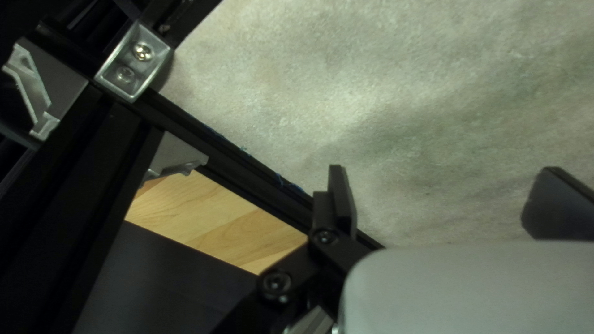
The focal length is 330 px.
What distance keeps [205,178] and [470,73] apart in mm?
182

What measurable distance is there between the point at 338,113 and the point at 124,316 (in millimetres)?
440

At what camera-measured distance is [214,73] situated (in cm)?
17.0

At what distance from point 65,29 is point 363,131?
15.9cm

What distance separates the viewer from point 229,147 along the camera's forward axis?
0.207 m

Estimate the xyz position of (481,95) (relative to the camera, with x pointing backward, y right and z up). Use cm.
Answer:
(-17.3, 9.6, 3.8)

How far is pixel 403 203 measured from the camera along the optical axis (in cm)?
25.6

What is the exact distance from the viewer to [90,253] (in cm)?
12.7

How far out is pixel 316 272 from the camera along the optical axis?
101 millimetres

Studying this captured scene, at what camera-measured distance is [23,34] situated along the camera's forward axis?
14.8 centimetres

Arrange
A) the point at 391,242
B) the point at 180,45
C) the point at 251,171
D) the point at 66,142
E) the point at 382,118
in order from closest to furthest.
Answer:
the point at 66,142
the point at 180,45
the point at 382,118
the point at 251,171
the point at 391,242

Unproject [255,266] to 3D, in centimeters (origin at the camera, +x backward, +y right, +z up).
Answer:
(-37.2, -4.7, -11.1)

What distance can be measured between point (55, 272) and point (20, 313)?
1.5cm

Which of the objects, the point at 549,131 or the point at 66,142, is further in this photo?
the point at 549,131

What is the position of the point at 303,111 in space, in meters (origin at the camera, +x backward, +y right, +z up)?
(-0.188, 0.004, 0.032)

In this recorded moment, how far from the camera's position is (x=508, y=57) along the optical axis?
156mm

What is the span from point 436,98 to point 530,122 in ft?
0.193

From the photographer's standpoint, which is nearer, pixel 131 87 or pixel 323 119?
pixel 131 87

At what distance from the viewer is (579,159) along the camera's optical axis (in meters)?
0.207

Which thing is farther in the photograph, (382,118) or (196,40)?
(382,118)

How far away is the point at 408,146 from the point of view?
206 millimetres

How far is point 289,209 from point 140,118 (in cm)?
11.5

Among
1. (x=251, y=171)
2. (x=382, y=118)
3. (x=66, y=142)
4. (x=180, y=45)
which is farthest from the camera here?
(x=251, y=171)
